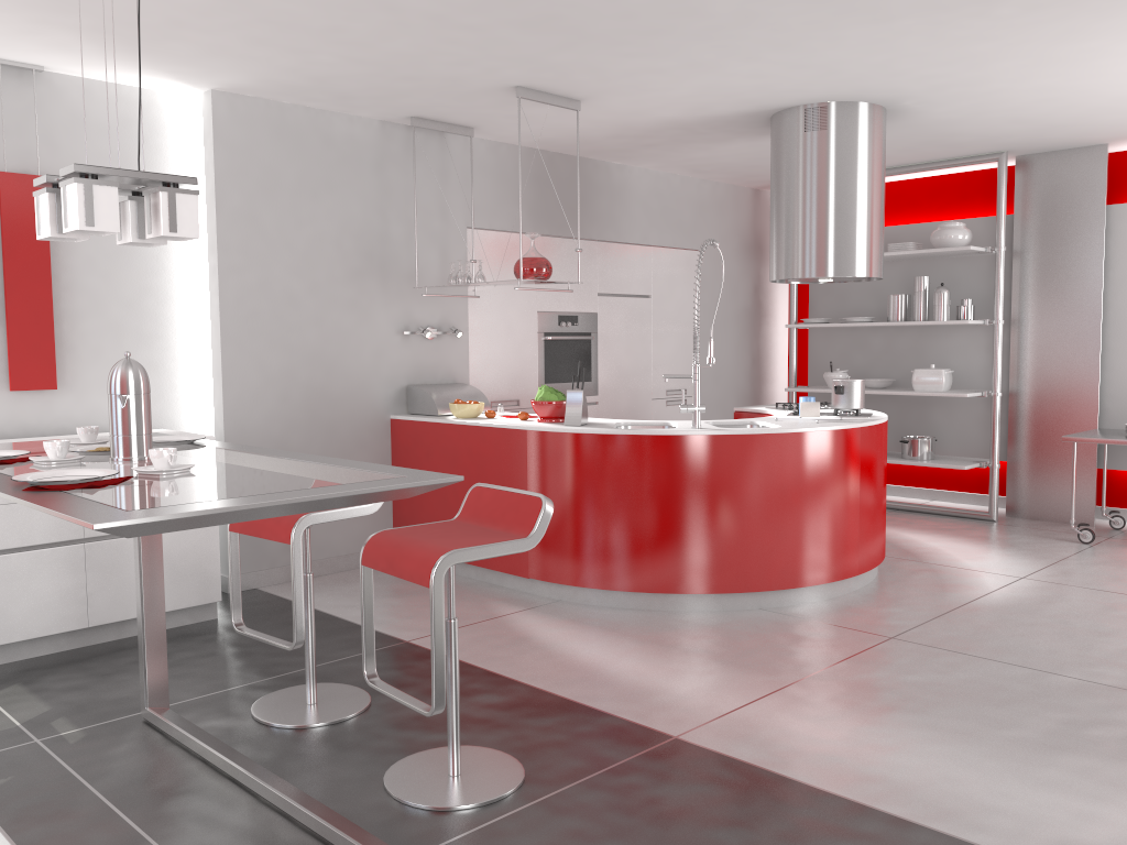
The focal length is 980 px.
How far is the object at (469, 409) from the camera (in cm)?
556.0
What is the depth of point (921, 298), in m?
7.109
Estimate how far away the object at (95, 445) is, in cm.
298.6
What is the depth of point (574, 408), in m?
4.946
